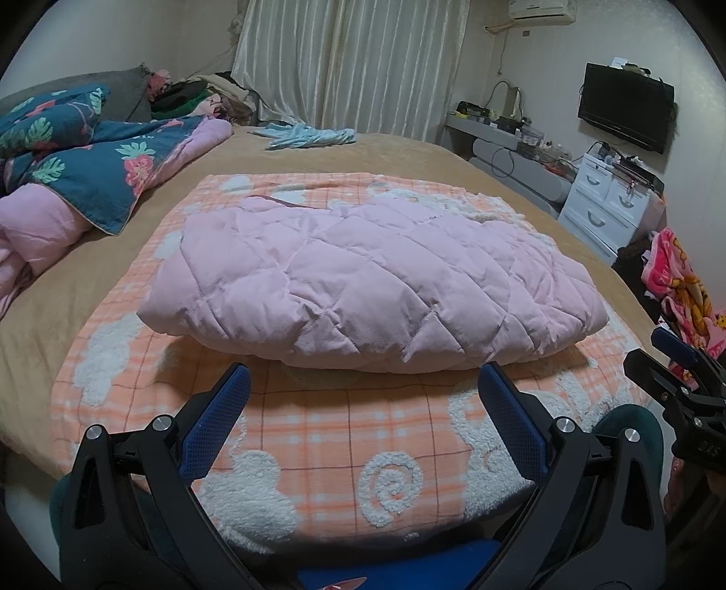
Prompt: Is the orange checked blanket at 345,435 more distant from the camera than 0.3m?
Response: No

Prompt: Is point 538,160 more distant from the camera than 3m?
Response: No

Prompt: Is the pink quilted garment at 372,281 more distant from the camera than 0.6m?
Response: No

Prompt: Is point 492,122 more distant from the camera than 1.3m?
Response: Yes

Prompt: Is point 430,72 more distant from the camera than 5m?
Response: No

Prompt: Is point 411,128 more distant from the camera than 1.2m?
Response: Yes

